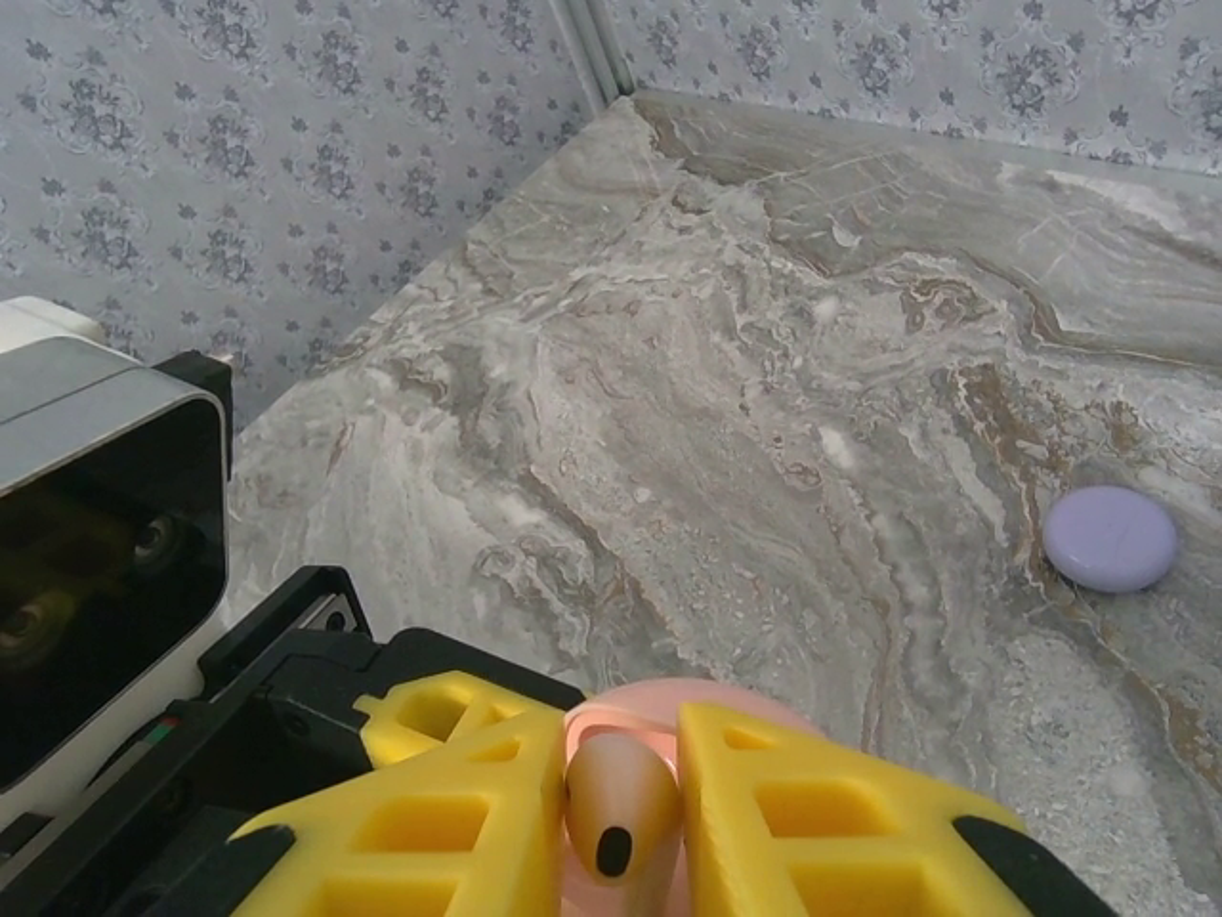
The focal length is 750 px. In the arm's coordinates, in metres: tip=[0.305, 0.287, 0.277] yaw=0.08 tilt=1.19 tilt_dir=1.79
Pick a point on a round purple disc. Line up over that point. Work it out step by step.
Round purple disc: pixel (1110, 535)
Spot straight below the gripper: (622, 741)
Gap right in the image: about 0.145 m
Gap up in the image: about 0.147 m
Image right, in the arm's axes = (cos(yaw), sin(yaw)) = (cos(0.08), sin(0.08)) = (0.997, 0.080)
Image up, in the arm's axes = (-sin(yaw), cos(yaw)) = (-0.080, 0.997)
Move = gap right * image right + gap up * image up = 0.145 * (0.997, 0.080) + 0.147 * (-0.080, 0.997) = (0.133, 0.158) m
New position = tip + move = (0.305, 0.287) + (0.133, 0.158) = (0.438, 0.445) m
Distance to move = sqrt(0.133^2 + 0.158^2) = 0.207 m
Lined up already (within 0.02 m)? 0.207 >= 0.02, so no
